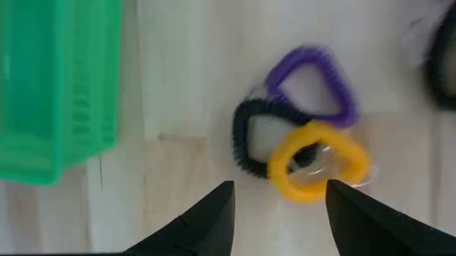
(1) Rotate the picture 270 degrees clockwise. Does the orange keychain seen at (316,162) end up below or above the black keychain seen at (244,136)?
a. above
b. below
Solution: a.
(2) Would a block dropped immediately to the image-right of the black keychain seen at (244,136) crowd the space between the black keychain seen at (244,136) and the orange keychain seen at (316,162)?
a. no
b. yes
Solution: b.
